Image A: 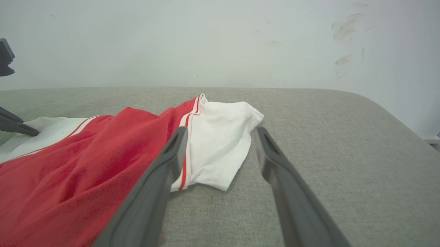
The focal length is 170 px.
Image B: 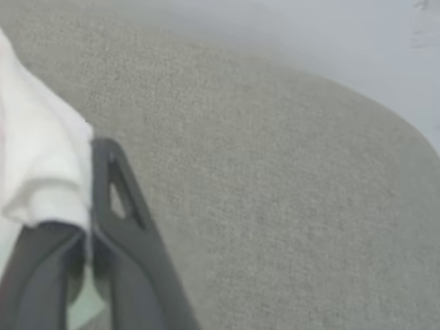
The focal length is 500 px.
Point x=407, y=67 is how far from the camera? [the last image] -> Approximately 581 millimeters
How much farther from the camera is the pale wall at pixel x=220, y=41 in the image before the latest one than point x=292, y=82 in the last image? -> 64 millimeters
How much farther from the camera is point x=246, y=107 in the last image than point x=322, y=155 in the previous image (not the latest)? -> 156 millimeters
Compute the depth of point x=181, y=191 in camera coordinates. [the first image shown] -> Approximately 168 millimeters
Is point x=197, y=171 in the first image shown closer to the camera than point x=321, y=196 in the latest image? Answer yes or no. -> Yes
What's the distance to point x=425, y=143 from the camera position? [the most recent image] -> Approximately 452 millimeters
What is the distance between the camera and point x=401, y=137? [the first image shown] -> Approximately 242 millimeters
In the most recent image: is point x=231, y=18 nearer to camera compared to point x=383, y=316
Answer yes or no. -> No
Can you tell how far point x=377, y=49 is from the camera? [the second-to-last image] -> Approximately 452 millimeters
